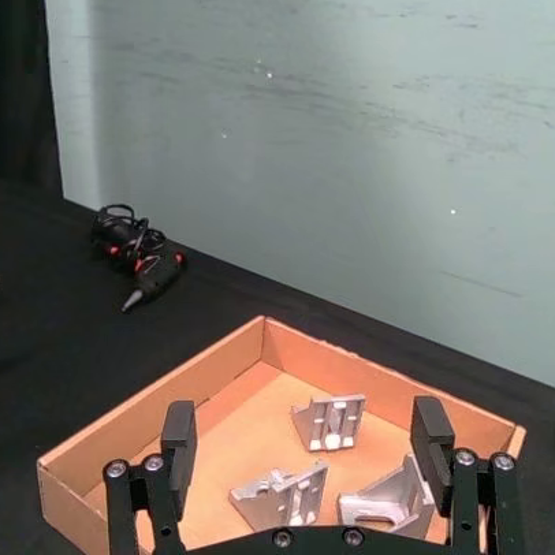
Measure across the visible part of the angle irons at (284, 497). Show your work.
Actual span ≈ 5.0 cm
Edge pixels: (232, 505), (322, 492)
Span in the image = √((322 - 232)² + (505 - 492)²) = 91 px
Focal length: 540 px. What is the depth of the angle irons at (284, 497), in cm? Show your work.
Depth = focal length · actual span / span in the image = 540 · 5.0 / 91 = 29.7 cm
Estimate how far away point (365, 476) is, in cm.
33.1
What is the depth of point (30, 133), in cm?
92.8
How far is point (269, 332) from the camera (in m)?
0.42
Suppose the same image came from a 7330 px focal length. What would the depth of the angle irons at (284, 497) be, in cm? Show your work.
Depth = focal length · actual span / span in the image = 7330 · 5.0 / 91 = 402.7 cm
